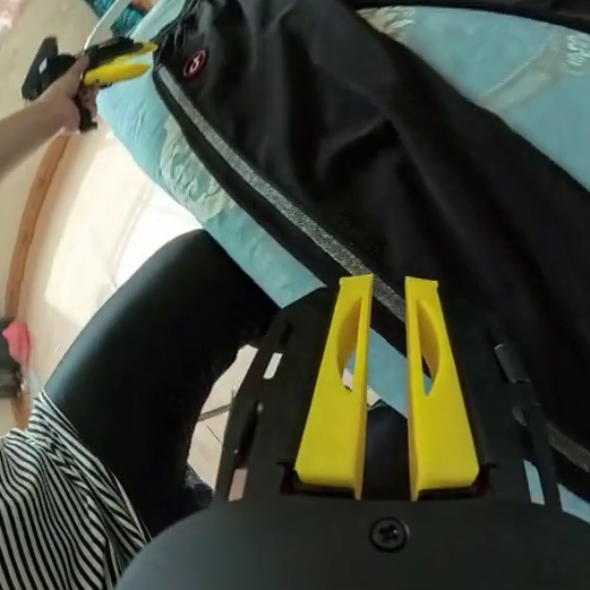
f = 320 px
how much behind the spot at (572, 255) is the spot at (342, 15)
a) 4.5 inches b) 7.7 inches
a
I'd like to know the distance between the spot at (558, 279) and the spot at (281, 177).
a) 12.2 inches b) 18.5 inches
a
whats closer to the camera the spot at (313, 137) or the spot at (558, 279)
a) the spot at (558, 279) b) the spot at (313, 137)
a
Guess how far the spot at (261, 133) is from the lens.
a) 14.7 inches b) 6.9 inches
a
